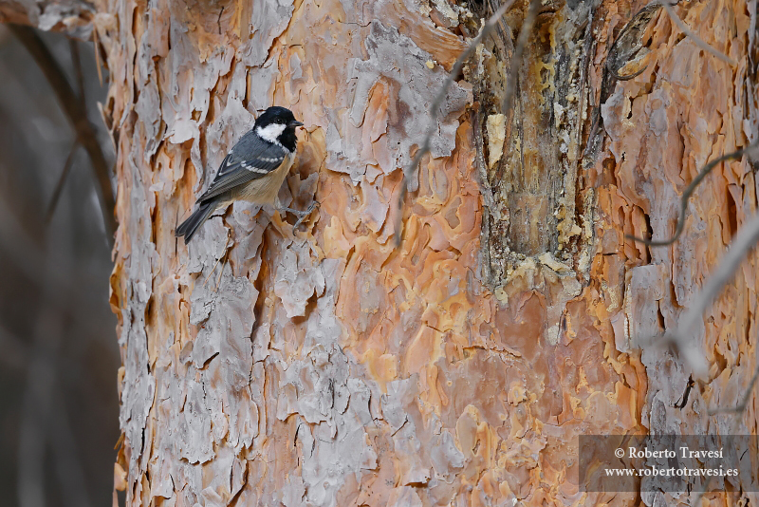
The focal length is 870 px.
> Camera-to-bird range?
Approximately 55.1 cm.
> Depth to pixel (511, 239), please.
51.9 cm, roughly.
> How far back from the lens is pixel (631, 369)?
50.2 cm.
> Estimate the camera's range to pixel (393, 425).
49.4 cm, roughly.
